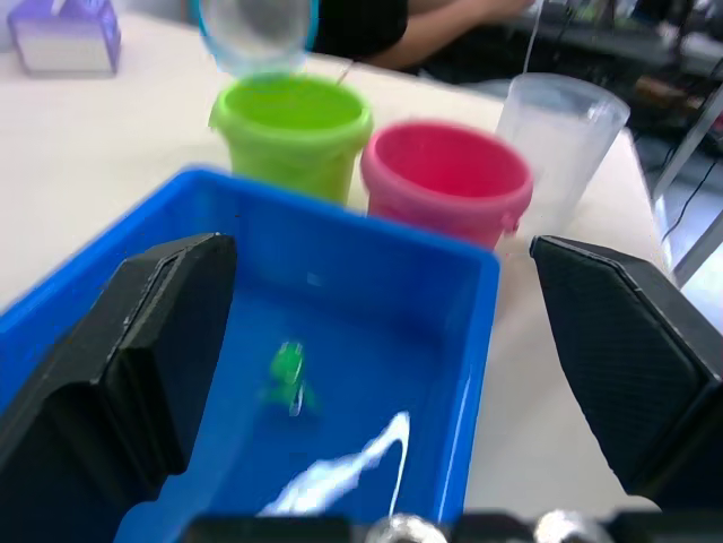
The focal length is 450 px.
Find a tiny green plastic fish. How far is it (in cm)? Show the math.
Location: (292, 390)
Edge pixels: (278, 351), (295, 416)
Apparent size = √((295 - 278)² + (416 - 351)²) = 67 px
True size ≈ 3.7 cm
Distance from the camera = focal length × true size / apparent size = 450 × 3.7 / 67 = 24.9 cm
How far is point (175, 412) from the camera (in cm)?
6.6
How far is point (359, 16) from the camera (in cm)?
84.9
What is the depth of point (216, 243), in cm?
8.6
